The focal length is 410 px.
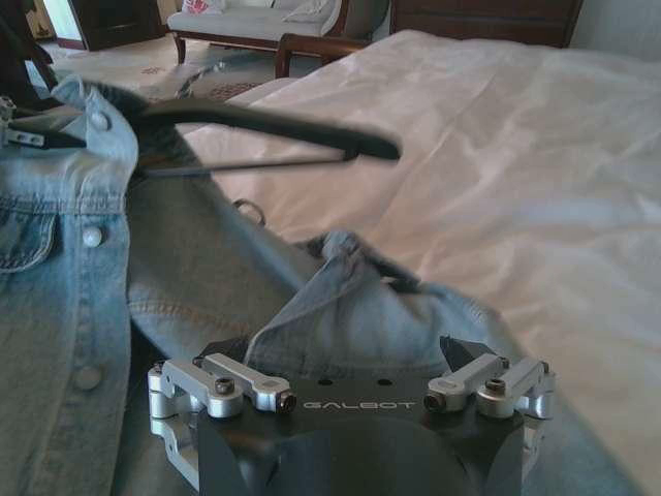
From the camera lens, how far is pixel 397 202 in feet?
1.89

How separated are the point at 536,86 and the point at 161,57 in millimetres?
3793

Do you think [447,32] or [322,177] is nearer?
[322,177]

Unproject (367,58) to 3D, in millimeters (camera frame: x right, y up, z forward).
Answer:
(119, 558, 1162)

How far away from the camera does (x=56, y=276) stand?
333mm

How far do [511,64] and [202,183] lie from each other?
1.05 m

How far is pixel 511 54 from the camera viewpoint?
46.48 inches

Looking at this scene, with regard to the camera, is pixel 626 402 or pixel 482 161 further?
pixel 482 161

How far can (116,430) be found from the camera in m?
0.30

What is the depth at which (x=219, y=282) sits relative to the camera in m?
0.36

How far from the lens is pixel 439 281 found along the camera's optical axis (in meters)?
0.46

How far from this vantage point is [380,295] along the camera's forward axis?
352 millimetres

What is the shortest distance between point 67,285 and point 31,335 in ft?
0.15

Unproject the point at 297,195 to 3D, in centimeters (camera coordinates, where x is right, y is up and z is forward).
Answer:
(-4.1, 8.1, 59.4)

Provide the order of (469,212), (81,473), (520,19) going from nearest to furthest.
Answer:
(81,473)
(469,212)
(520,19)

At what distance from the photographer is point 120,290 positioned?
328 millimetres

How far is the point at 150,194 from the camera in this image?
14.73 inches

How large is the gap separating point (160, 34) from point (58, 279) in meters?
5.13

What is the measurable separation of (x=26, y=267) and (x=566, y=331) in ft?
1.62

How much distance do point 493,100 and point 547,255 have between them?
529 mm

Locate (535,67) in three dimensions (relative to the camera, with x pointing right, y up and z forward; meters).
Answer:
(0.571, 0.500, 1.089)

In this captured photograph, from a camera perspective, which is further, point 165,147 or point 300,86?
point 300,86

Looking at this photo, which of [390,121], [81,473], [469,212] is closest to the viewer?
[81,473]
